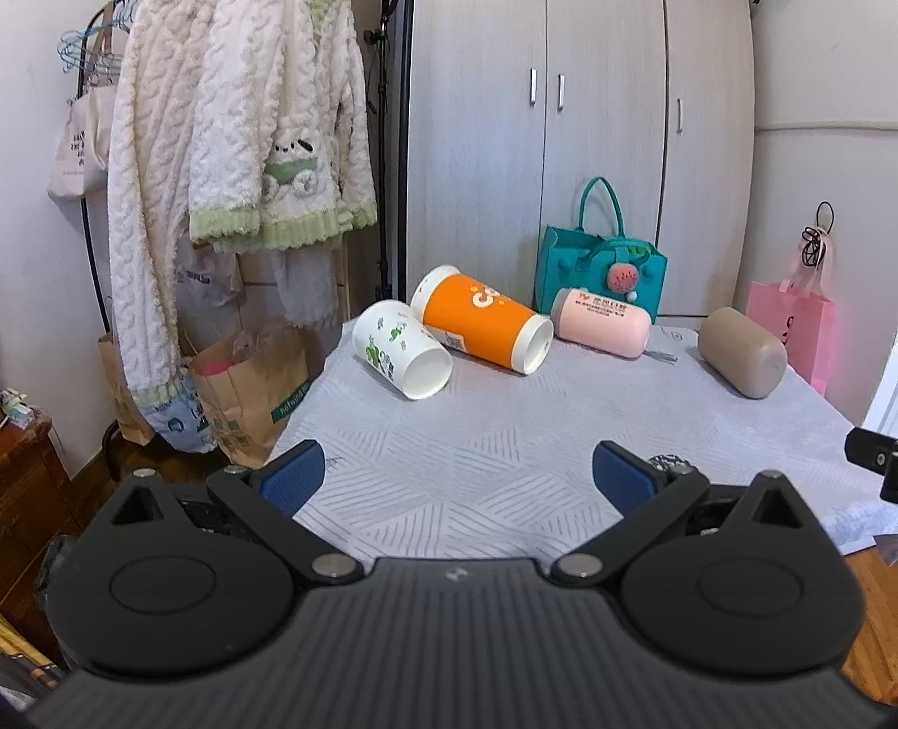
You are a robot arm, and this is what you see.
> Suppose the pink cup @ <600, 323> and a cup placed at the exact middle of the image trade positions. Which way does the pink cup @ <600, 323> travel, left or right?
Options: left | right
left
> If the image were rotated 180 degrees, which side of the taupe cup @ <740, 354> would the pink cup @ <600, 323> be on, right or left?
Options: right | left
right
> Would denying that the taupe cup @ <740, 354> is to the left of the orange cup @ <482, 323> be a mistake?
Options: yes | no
no
